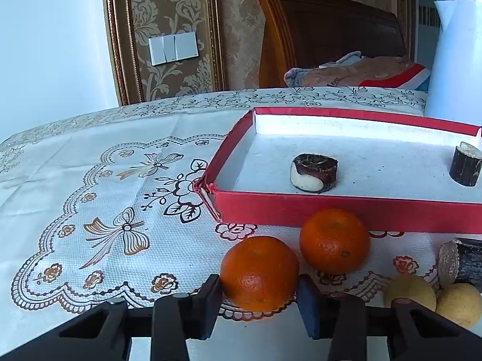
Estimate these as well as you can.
From the camera's view, is the claim 'the orange @ (260, 269) is not right of the tan round fruit @ (460, 303)' mistaken?
Answer: No
If this photo were mirrored horizontally, which would appear on the left, the orange @ (260, 269) or the tan round fruit @ (460, 303)?
Answer: The tan round fruit
